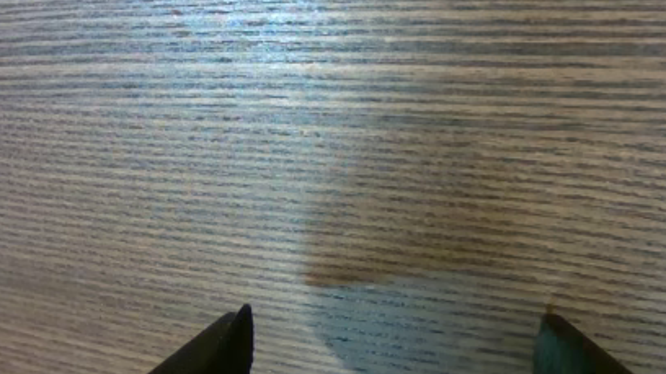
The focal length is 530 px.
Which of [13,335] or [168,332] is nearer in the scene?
[168,332]

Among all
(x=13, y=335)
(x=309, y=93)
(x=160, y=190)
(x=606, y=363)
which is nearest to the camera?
(x=606, y=363)

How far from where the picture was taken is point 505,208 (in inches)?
3.52

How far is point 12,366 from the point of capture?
15.7cm

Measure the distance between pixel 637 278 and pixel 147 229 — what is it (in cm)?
9.8

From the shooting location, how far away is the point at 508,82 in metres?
0.08

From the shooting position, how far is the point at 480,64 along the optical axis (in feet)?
0.27

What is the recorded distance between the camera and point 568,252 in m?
0.09

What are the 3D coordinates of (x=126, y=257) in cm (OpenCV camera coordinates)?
(-4.6, 1.5, 12.7)

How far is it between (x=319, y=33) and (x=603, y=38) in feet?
0.15

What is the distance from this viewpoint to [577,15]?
74mm

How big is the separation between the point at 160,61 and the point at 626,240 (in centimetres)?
9.0

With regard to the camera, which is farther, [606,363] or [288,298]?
[288,298]

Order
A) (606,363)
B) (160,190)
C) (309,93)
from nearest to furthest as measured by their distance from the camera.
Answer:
(606,363) → (309,93) → (160,190)

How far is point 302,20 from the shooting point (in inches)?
3.57

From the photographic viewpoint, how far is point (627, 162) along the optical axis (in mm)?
79

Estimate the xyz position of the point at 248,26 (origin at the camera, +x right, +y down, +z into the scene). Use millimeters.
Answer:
(-15, -29, 95)

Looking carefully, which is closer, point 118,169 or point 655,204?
point 655,204

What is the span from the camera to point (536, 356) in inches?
3.69

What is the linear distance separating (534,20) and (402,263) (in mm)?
50

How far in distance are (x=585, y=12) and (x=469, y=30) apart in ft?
0.06

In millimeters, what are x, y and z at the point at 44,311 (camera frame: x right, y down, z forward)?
(-71, 31, 144)

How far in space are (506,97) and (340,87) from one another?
0.03 metres
